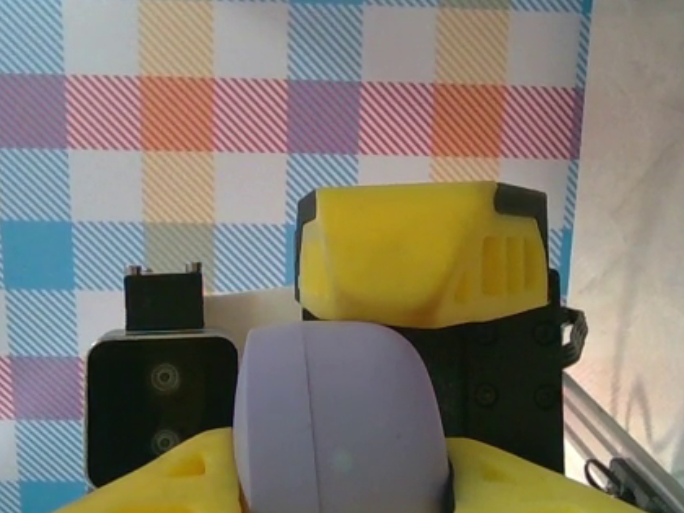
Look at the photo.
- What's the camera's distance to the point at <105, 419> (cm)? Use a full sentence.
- The point at <105, 419> has a depth from the camera of 17.0 cm.
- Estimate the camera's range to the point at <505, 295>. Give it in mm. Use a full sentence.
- The range from the camera to the point at <505, 295> is 122 mm.
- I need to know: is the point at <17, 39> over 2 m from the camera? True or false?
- False
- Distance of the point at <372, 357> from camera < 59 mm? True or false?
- False
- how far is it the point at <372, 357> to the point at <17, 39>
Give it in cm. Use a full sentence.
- From the point at <372, 357> to the point at <17, 39> it is 79.4 cm.
